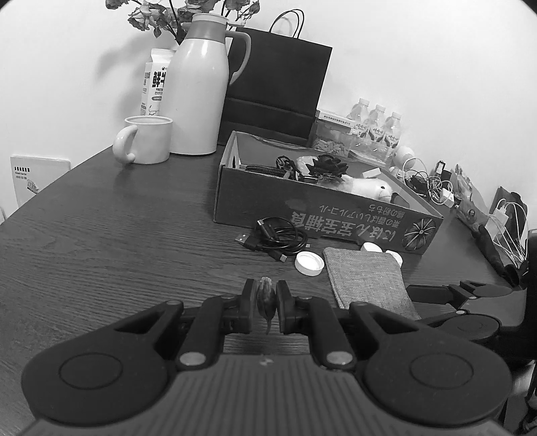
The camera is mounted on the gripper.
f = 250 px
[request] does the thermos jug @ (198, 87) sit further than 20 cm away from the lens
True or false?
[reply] true
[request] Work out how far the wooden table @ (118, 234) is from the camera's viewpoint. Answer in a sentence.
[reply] Its depth is about 23.1 cm.
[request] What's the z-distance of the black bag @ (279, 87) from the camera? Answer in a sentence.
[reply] Its depth is about 56.9 cm.
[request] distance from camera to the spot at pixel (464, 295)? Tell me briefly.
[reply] 16.7 cm, roughly.
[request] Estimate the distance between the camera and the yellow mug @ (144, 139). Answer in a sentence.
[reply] Its depth is about 38.4 cm.
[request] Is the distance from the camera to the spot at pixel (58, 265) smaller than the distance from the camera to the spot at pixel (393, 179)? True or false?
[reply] true
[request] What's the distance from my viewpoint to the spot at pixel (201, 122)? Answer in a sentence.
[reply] I'd say 47.0 cm.
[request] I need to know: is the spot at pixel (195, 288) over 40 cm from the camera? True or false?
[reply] false
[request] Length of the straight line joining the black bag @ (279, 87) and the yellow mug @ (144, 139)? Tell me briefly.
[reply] Best guess: 36.5 cm.
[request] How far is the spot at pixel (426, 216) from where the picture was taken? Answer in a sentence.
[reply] It's about 30.4 cm away.
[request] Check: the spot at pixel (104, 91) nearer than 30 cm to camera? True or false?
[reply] false
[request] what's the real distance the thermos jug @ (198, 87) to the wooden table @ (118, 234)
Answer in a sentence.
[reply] That's roughly 34.1 cm.
